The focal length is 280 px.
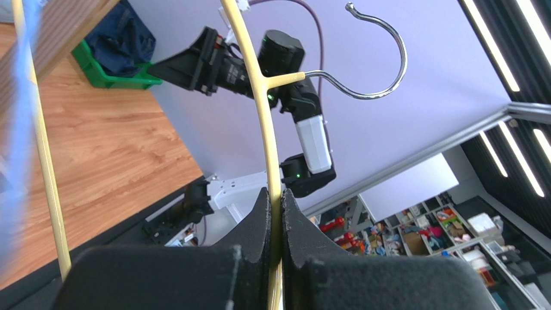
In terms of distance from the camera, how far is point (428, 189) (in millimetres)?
3608

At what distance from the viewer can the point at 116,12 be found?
0.809 meters

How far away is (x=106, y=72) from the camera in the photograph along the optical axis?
76.4 cm

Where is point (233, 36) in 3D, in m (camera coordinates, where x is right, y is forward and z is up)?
(-0.078, 0.467, 0.203)

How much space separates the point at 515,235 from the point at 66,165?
18.445 feet

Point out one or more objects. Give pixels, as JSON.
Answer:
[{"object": "metal hook", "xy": [365, 97]}]

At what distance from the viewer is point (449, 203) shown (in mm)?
5283

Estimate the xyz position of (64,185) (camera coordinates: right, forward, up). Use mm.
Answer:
(-440, 566, -57)

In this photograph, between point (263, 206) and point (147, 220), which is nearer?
point (263, 206)

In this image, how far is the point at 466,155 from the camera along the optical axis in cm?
499.9

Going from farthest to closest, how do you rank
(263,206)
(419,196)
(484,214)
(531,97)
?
1. (484,214)
2. (419,196)
3. (531,97)
4. (263,206)

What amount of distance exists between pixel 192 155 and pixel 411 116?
745 mm

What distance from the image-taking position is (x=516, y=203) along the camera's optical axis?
444.2 centimetres

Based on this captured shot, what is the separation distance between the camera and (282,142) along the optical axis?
943 millimetres

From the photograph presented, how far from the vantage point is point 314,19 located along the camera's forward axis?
0.820 m

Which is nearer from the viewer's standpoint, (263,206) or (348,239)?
(263,206)

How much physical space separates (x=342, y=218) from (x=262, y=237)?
4.222 metres

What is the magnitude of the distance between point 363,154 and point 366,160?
2.1 centimetres
